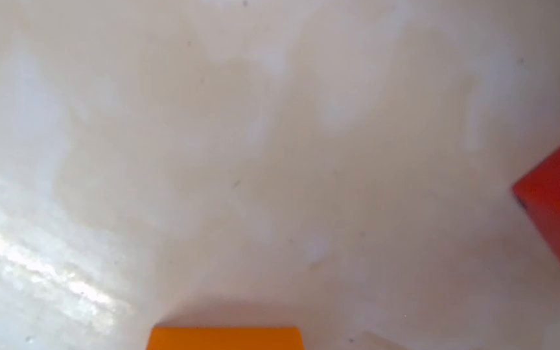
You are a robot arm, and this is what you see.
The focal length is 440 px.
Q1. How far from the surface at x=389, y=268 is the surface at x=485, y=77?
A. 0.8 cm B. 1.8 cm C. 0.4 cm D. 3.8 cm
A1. D.

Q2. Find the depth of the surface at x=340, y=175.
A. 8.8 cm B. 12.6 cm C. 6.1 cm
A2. A.

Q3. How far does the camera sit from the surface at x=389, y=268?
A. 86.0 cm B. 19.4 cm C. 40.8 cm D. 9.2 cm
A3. D.

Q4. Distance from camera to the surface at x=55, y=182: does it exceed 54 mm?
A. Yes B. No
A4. A.

